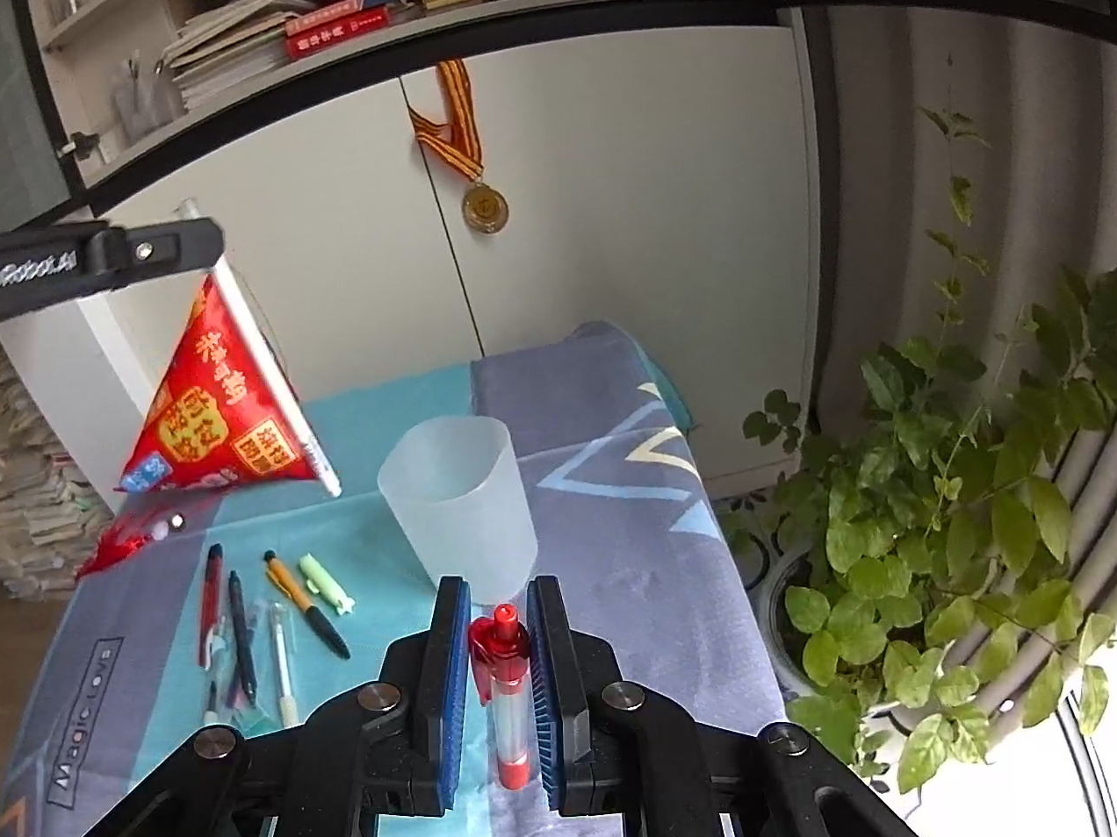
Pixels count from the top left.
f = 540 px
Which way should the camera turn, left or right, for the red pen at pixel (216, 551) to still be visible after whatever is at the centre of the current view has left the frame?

left

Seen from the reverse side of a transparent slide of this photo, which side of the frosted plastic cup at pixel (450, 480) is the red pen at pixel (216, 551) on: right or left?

right

